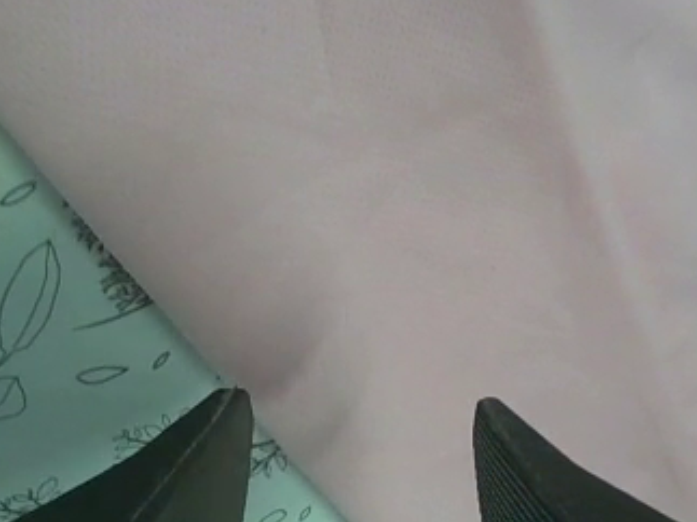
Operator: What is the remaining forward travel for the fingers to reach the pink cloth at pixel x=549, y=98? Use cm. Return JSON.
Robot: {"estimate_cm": 7.2}
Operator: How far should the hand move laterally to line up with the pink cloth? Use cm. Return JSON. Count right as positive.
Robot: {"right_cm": 4.2}
